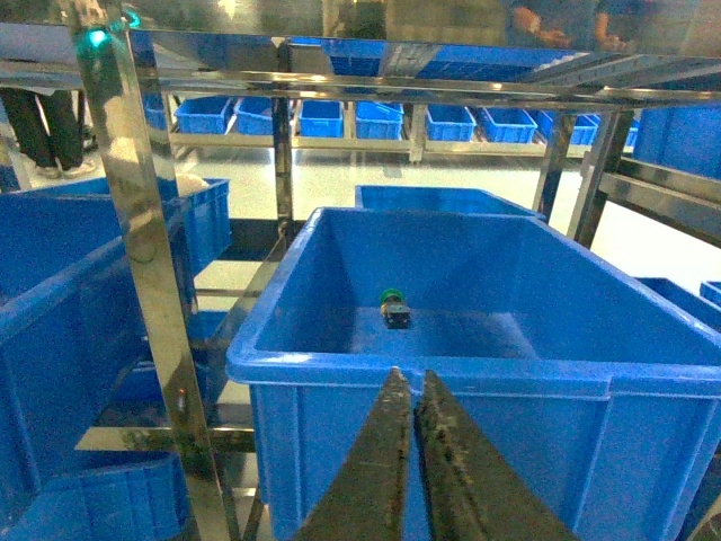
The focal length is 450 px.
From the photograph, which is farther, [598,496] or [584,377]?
[598,496]

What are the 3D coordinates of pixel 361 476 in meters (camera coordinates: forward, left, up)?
(0.067, 0.001, -0.029)

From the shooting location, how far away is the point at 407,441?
0.246 ft

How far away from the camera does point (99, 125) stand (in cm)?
31.8

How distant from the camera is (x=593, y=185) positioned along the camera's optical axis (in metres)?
1.07

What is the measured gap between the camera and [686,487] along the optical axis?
0.32m

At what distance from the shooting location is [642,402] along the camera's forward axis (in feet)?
0.95

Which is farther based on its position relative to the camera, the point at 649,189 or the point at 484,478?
the point at 649,189

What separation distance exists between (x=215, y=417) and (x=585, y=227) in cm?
97.6

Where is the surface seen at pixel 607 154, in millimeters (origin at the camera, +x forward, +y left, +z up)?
(1027, -544, 287)

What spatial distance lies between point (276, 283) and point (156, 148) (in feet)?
0.47

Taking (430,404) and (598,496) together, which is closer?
(430,404)

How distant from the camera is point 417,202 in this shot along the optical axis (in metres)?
1.15

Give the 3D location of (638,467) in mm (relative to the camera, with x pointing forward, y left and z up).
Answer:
(312, -187, -130)

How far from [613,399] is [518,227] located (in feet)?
1.59

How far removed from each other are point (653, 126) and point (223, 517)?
1.21 metres

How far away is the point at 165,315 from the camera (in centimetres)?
40.2

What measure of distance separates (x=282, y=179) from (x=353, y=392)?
2.802 ft

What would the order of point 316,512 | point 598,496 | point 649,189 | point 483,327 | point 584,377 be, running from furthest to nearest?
point 649,189
point 483,327
point 598,496
point 584,377
point 316,512

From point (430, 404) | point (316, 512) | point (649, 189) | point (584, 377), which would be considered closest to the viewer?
point (316, 512)

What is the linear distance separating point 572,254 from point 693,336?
0.748 ft

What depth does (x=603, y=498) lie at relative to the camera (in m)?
0.32

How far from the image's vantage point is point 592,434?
0.30 metres
